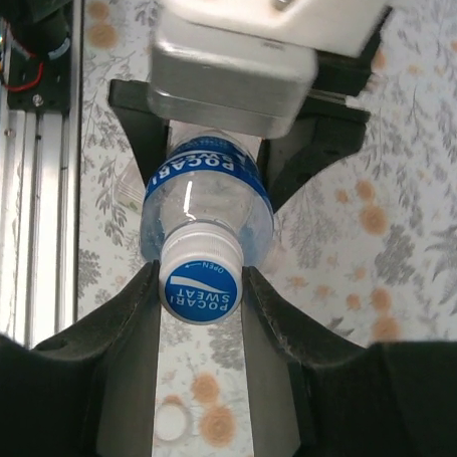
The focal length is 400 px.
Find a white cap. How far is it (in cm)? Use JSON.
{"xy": [202, 256], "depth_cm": 12.9}
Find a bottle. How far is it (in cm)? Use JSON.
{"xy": [193, 184], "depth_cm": 16.2}
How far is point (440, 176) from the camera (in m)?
0.573
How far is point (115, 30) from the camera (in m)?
0.526
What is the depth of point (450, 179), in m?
0.576
